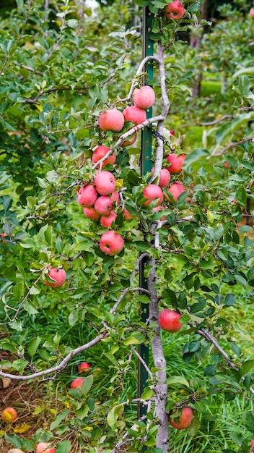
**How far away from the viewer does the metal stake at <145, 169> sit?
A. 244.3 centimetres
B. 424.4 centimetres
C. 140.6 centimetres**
A.

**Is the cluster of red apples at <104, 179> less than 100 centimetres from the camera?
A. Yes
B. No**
B.

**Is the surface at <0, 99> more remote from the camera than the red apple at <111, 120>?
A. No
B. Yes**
B.

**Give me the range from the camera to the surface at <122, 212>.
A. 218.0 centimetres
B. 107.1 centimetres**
A.

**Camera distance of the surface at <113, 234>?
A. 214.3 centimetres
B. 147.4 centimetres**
A.

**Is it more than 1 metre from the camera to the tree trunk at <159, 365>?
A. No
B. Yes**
B.

